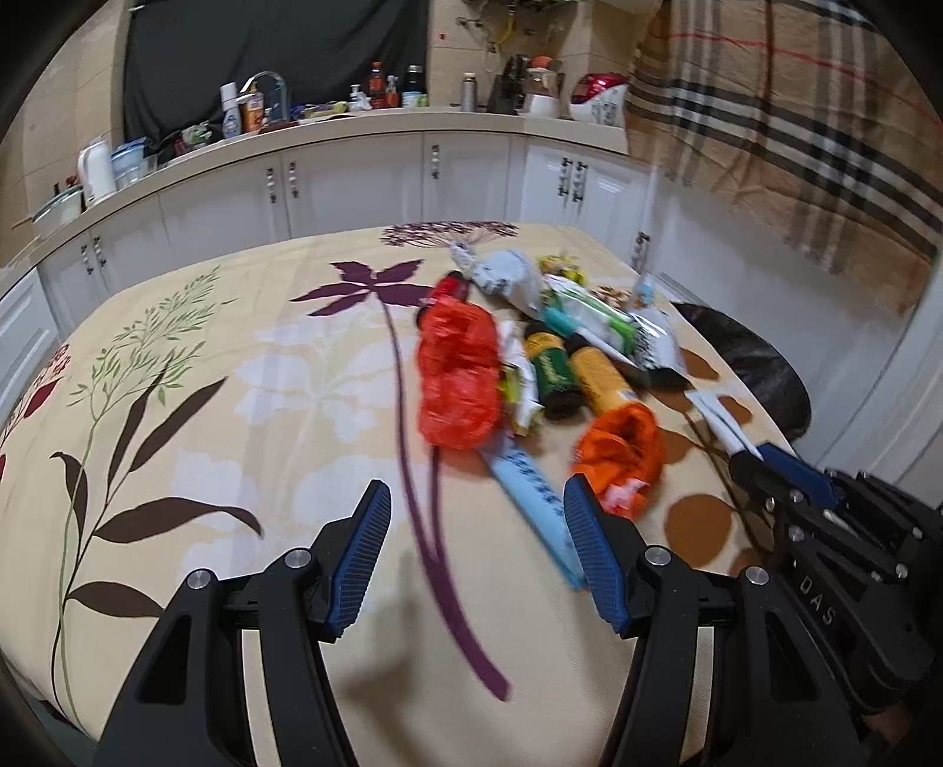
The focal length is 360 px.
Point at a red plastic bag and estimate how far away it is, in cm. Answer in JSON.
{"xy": [457, 355], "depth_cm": 17.4}
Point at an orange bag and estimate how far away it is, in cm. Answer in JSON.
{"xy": [620, 454], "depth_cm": 13.9}
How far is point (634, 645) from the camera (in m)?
0.106
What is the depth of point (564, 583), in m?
0.127
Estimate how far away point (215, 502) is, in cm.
13.8
